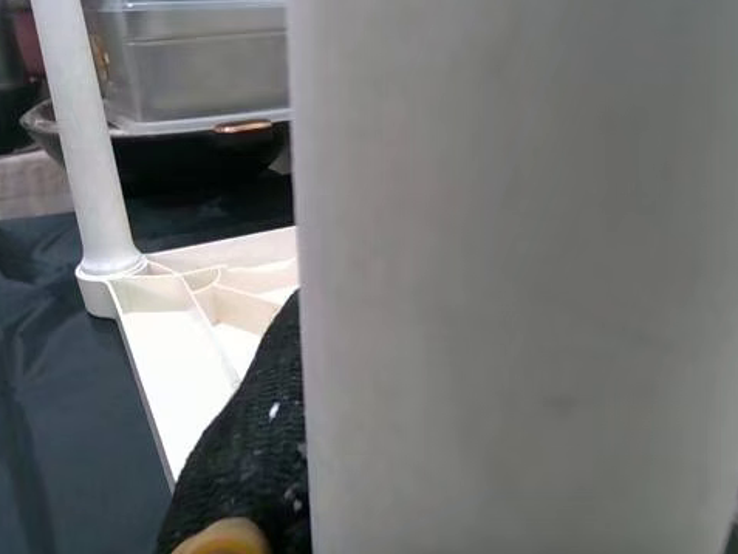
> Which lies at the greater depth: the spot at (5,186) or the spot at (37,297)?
The spot at (5,186).
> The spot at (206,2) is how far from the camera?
54 cm.
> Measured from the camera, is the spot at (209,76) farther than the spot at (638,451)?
Yes.
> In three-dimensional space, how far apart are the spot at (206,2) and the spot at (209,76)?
6 cm.
